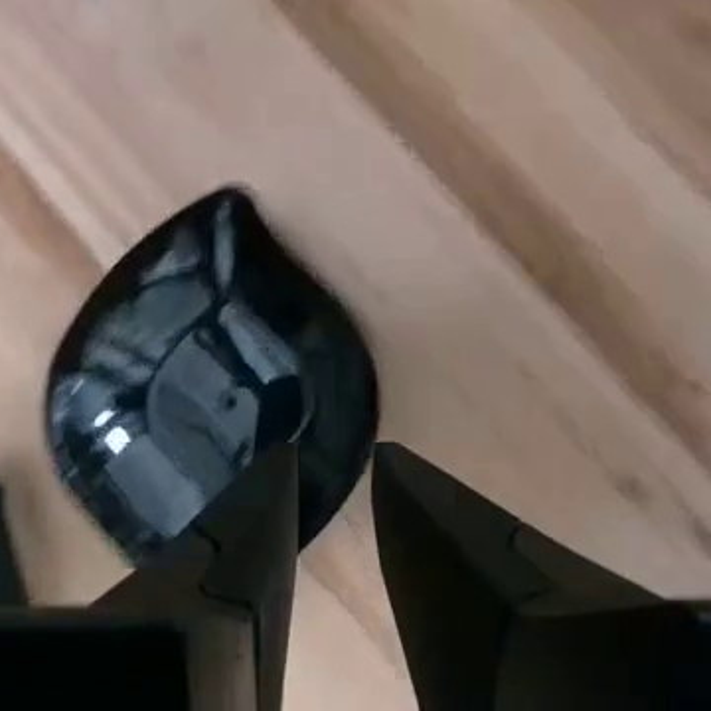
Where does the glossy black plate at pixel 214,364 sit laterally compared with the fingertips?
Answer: left by 2.6 cm
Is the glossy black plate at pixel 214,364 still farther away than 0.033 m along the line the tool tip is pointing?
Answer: yes
